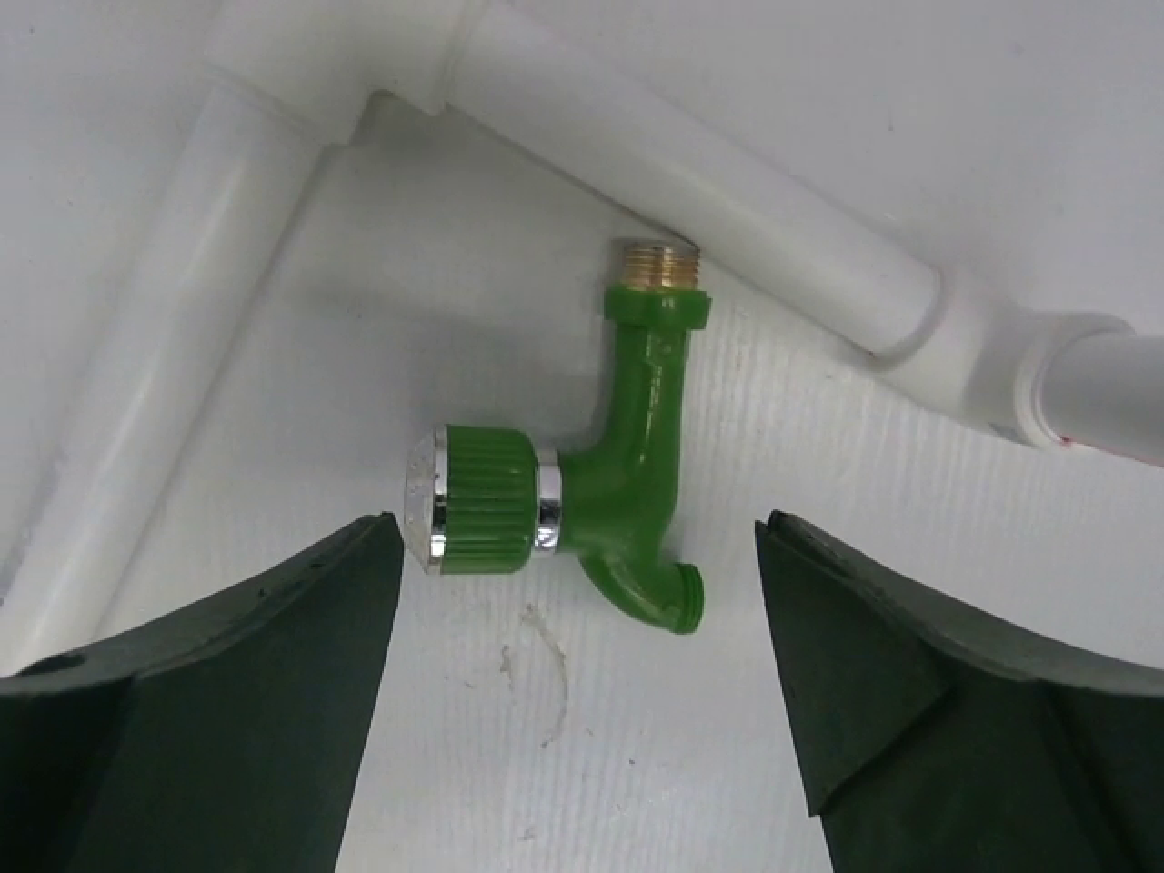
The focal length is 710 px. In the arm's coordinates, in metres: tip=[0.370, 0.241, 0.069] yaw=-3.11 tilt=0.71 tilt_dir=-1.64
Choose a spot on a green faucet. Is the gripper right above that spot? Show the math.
Green faucet: at (491, 501)
Where the gripper would land: (569, 493)
Gap right in the picture ≈ -0.019 m
Gap up in the picture ≈ 0.000 m
Picture right, in the arm's axes = (cos(yaw), sin(yaw)) = (cos(-3.11), sin(-3.11)) = (-1.000, -0.032)
Picture up, in the arm's axes = (-sin(yaw), cos(yaw)) = (0.032, -1.000)
Move = gap right · picture right + gap up · picture up = -0.019 · (-1.000, -0.032) + 0.000 · (0.032, -1.000) = (0.019, 0.001) m
New position = tip + move = (0.370, 0.241) + (0.019, 0.001) = (0.389, 0.242) m
Distance to move = √(0.019² + 0.001²) = 0.019 m
Lined up (within 0.02 m)? 0.019 < 0.02, so yes
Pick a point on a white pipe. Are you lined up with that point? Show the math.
White pipe: at (237, 186)
Where the gripper would land: (569, 493)
Gap right in the picture ≈ -0.075 m
Gap up in the picture ≈ 0.074 m
Picture right, in the arm's axes = (cos(yaw), sin(yaw)) = (cos(-3.11), sin(-3.11)) = (-1.000, -0.032)
Picture up, in the arm's axes = (-sin(yaw), cos(yaw)) = (0.032, -1.000)
Move = gap right · picture right + gap up · picture up = -0.075 · (-1.000, -0.032) + 0.074 · (0.032, -1.000) = (0.077, -0.072) m
New position = tip + move = (0.370, 0.241) + (0.077, -0.072) = (0.447, 0.169) m
Distance to move = √(0.077² + (-0.072)²) = 0.105 m
Lined up (within 0.02 m)? 0.105 ≥ 0.02, so no
